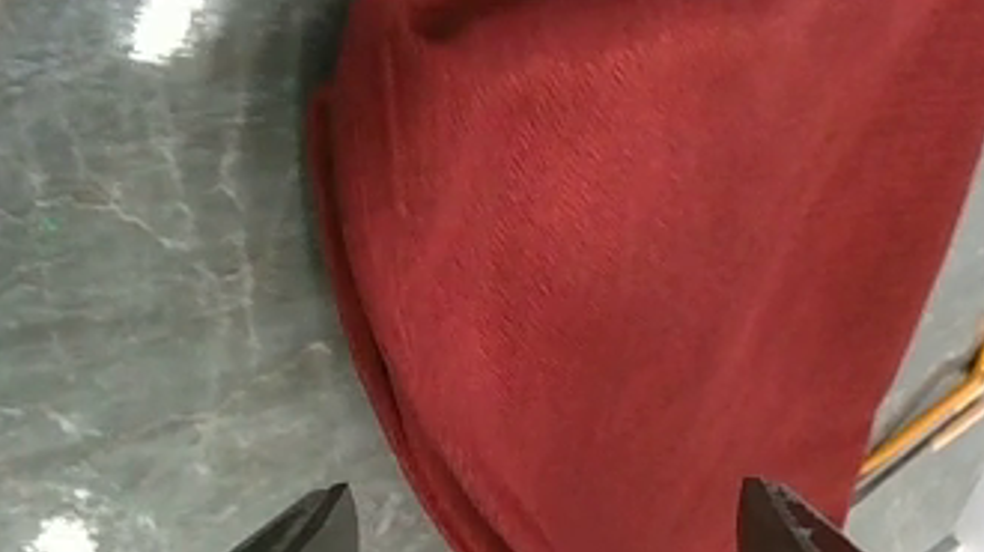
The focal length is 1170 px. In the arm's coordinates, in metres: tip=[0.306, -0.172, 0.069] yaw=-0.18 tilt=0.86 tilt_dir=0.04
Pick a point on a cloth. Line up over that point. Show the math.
Cloth: pixel (642, 165)
Where the gripper would land: (235, 309)
Error right in the picture ≈ 0.087 m
Error up in the picture ≈ -0.010 m (measured in the arm's xy plane; from this camera angle, the point appears above the landing spot)
Picture right, in the arm's axes = (cos(yaw), sin(yaw)) = (cos(-0.18), sin(-0.18)) = (0.984, -0.179)
Picture up, in the arm's axes = (-sin(yaw), cos(yaw)) = (0.179, 0.984)
Move = error right * picture right + error up * picture up = 0.087 * (0.984, -0.179) + (-0.010) * (0.179, 0.984) = (0.084, -0.025) m
New position = tip + move = (0.306, -0.172) + (0.084, -0.025) = (0.390, -0.197) m
Distance to move = sqrt(0.084^2 + (-0.025)^2) = 0.088 m
Lined up to begin with (within 0.02 m)? 0.088 >= 0.02, so no
